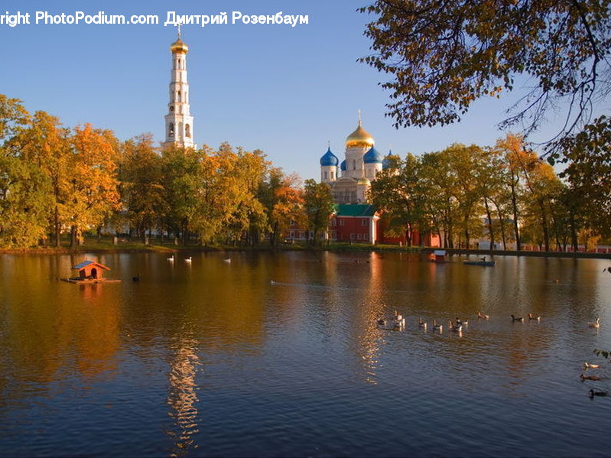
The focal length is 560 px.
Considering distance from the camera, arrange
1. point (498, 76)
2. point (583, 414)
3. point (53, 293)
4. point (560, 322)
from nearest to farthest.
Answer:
point (498, 76), point (583, 414), point (560, 322), point (53, 293)

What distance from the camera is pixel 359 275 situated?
2208 inches

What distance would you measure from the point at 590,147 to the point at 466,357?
47.2 ft

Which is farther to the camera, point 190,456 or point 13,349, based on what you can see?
point 13,349

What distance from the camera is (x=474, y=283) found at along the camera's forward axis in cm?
4953

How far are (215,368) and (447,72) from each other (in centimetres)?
1401

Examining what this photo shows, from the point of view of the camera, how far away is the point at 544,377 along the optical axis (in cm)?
2059

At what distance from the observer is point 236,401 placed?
17.8 m

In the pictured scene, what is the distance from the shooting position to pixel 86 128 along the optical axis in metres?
75.6

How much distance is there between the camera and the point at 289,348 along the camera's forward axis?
24.3 meters

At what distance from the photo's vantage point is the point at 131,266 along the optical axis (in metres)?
59.8

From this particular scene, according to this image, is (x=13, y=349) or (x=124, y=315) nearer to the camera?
(x=13, y=349)

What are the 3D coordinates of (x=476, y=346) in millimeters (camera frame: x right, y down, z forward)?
(7701, 5319, 25046)

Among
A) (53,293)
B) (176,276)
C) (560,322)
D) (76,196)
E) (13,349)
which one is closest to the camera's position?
(13,349)

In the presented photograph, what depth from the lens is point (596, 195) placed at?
11.1 metres

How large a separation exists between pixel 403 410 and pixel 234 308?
18.4 metres

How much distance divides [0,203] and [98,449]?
202 ft

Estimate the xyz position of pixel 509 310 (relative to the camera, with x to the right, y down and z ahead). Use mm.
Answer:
(12757, 5115, 34639)

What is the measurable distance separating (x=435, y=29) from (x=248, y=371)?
13.7 m

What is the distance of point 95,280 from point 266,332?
2216 centimetres

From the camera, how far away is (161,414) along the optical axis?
1668 cm

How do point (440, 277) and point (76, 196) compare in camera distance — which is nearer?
point (440, 277)

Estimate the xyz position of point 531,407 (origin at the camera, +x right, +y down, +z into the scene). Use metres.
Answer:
(7.20, 5.67, 17.63)
